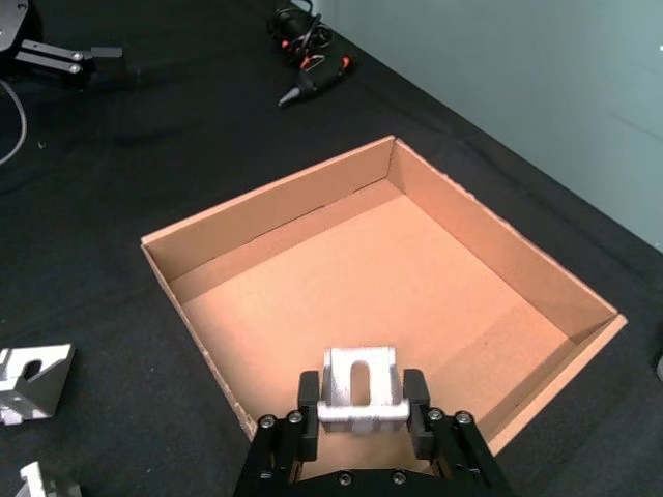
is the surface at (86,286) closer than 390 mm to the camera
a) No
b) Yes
b

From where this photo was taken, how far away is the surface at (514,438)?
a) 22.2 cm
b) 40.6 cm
a

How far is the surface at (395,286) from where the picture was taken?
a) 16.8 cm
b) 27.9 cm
b

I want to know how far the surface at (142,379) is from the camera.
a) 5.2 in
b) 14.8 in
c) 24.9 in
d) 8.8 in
d

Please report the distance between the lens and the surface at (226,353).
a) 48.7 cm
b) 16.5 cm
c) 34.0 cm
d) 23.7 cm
d

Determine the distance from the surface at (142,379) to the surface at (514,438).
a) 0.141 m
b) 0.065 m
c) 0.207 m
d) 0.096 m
c

